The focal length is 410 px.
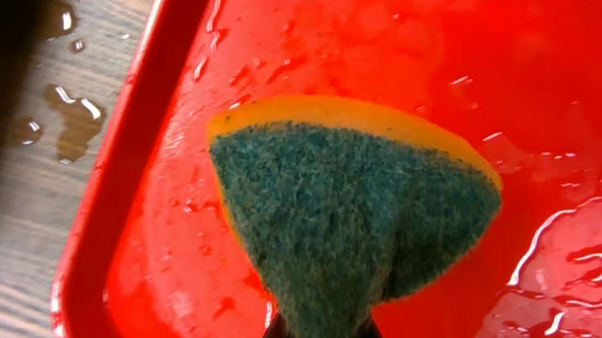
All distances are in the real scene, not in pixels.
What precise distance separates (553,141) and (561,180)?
18 mm

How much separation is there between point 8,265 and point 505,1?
0.783 feet

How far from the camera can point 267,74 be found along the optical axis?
0.561 ft

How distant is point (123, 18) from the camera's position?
17.1 centimetres

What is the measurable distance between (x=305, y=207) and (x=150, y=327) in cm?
13.7

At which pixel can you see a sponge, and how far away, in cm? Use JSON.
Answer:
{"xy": [351, 215], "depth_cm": 6.8}

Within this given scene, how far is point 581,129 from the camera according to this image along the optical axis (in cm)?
17.5

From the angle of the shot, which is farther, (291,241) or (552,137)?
(552,137)

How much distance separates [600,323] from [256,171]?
0.196 metres

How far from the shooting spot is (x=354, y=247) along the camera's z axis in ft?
0.222

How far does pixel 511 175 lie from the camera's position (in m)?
0.175

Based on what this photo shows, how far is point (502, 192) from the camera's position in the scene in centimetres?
17.5

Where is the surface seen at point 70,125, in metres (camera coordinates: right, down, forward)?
(-0.094, -0.018, 0.172)

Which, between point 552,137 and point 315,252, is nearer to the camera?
point 315,252

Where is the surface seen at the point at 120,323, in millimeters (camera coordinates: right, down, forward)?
(-75, 65, 173)

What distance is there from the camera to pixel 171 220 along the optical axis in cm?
17.2

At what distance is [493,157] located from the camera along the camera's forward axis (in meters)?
0.175
